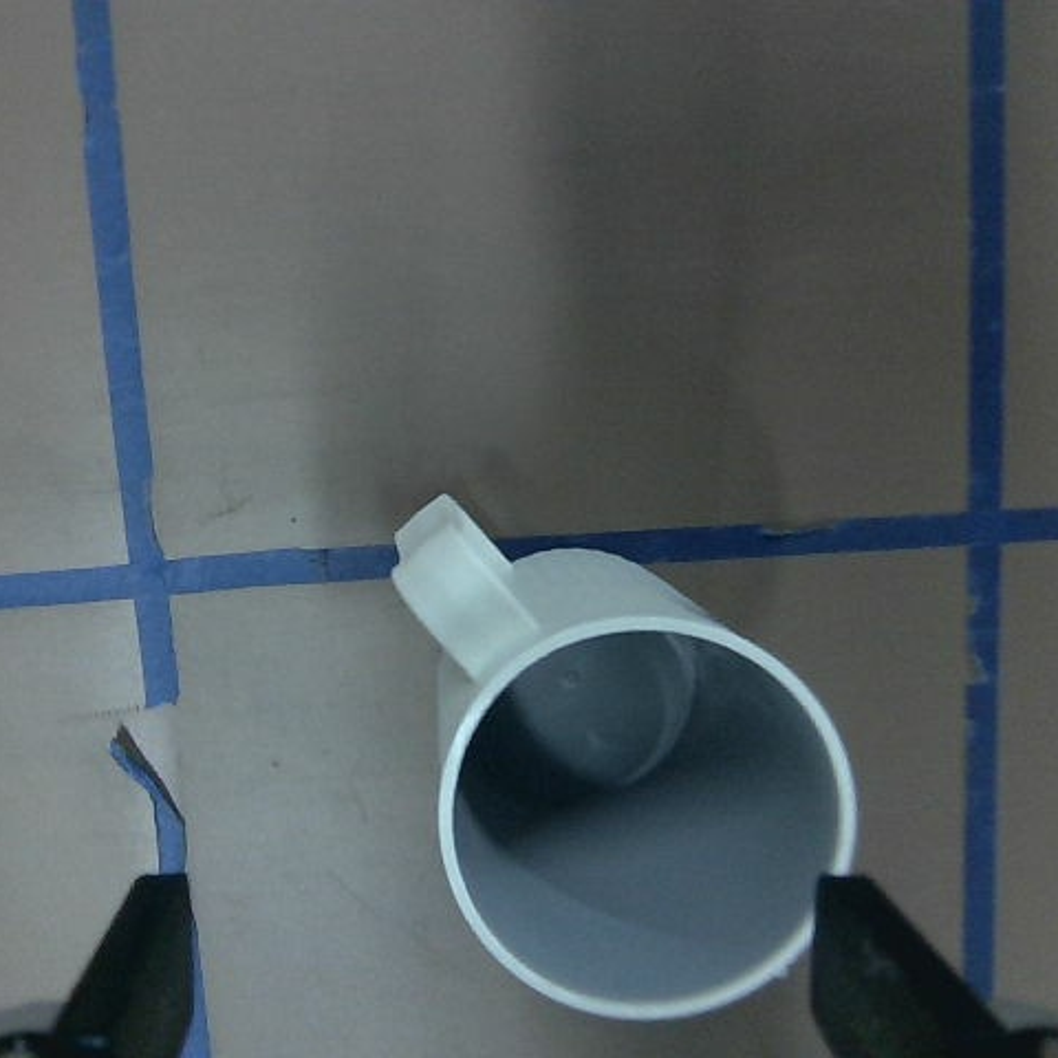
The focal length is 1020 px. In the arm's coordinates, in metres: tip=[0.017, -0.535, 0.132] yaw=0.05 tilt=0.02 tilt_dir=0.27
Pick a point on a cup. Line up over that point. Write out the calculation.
Cup: pixel (646, 792)
Spot straight below the gripper: (476, 798)
Error right in the picture ≈ 0.052 m
Error up in the picture ≈ -0.032 m
Picture right, in the arm's axes = (cos(yaw), sin(yaw)) = (cos(0.05), sin(0.05)) = (0.999, 0.050)
Picture up, in the arm's axes = (-sin(yaw), cos(yaw)) = (-0.050, 0.999)
Move = error right × picture right + error up × picture up = 0.052 × (0.999, 0.050) + (-0.032) × (-0.050, 0.999) = (0.054, -0.029) m
New position = tip + move = (0.017, -0.535) + (0.054, -0.029) = (0.071, -0.564) m
Length of the move = √(0.054² + (-0.029)²) = 0.061 m
Lined up already (within 0.02 m)? 0.061 ≥ 0.02, so no
